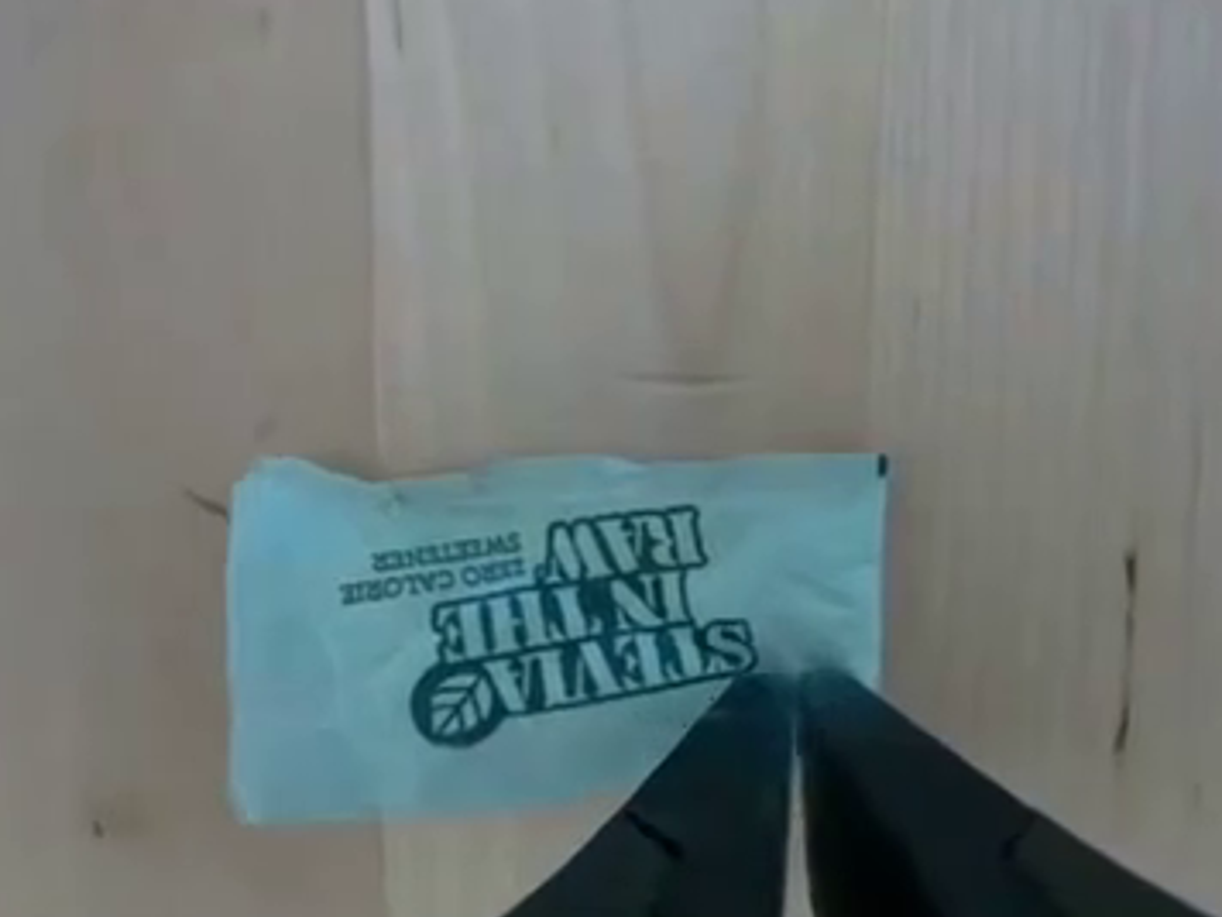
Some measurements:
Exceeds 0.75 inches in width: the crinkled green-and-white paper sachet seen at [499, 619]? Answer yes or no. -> Yes.
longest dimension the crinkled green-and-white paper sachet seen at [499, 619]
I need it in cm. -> About 5.9 centimetres.
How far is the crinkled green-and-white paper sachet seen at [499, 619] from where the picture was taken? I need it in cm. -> About 10.0 centimetres.
